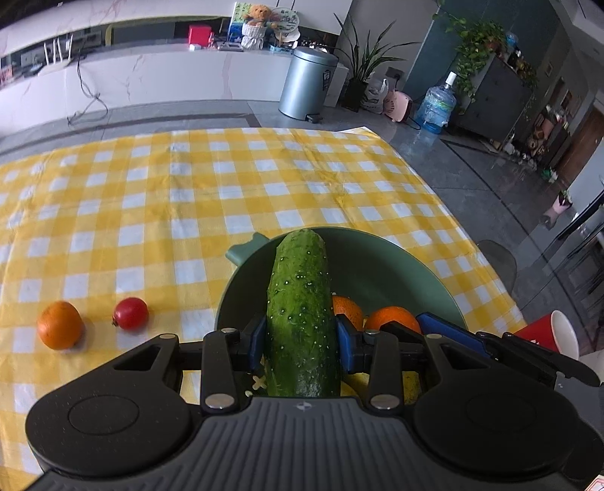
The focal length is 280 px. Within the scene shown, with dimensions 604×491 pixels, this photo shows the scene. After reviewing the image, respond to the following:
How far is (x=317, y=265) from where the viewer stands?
154mm

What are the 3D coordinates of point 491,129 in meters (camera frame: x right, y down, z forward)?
(2.061, -1.349, 2.369)

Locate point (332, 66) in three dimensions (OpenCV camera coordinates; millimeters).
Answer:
(154, -986, 1256)

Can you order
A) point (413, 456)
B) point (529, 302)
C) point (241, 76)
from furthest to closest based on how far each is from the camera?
point (241, 76) > point (529, 302) > point (413, 456)

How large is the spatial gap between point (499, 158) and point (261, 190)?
3.293 meters

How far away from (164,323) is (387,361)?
0.677ft

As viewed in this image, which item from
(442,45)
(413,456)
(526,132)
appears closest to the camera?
(413,456)

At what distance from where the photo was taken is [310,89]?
1.328 meters

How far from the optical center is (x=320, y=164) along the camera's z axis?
1.449ft

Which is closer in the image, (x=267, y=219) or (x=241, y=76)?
(x=267, y=219)

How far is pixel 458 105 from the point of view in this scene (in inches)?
80.08

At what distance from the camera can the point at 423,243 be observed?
377 millimetres

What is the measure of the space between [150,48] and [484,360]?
5.804 feet

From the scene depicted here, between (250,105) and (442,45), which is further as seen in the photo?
(442,45)

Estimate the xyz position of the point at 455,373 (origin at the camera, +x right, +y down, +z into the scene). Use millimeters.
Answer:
(43, 34, 67)

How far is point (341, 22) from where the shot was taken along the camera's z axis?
1.425 metres

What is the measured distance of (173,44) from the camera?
3.800 feet

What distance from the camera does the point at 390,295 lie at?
0.258m

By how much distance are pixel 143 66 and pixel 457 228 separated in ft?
5.118

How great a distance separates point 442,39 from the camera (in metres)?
1.657

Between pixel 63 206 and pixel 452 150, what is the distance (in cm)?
244.5

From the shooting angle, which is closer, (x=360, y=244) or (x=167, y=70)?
(x=360, y=244)

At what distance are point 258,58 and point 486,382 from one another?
1.683 m
